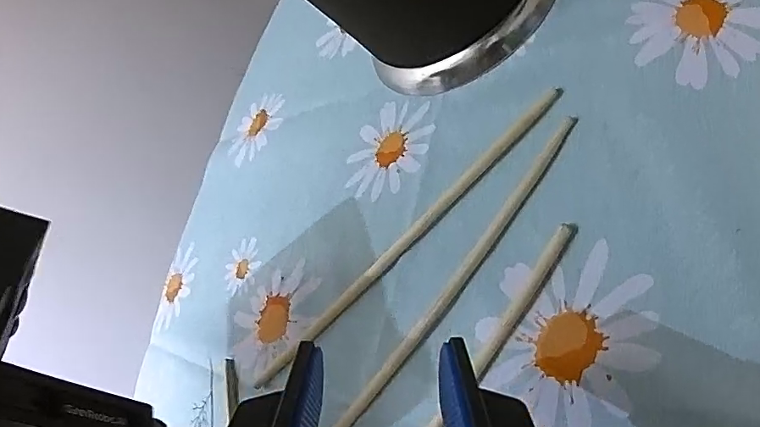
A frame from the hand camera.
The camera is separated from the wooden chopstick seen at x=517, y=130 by 199 millimeters.
